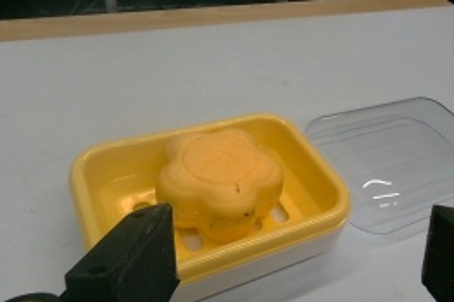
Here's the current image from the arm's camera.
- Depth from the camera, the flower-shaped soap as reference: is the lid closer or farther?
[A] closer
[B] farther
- [B]
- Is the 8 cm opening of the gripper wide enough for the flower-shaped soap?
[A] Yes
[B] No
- [A]
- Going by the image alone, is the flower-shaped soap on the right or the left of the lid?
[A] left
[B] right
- [A]
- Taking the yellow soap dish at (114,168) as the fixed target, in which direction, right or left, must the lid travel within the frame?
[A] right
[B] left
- [B]
